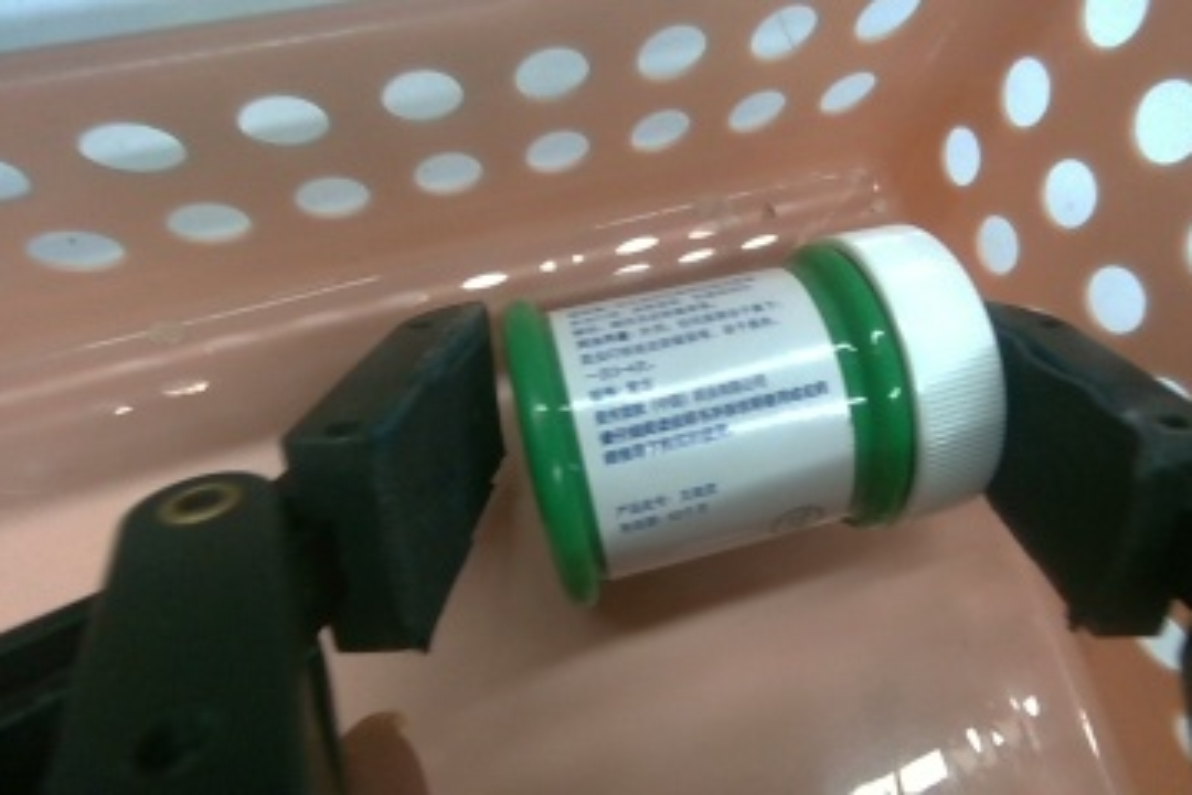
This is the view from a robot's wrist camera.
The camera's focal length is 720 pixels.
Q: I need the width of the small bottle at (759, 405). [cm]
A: 3 cm
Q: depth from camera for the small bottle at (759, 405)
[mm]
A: 84 mm
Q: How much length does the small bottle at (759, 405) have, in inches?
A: 2 in
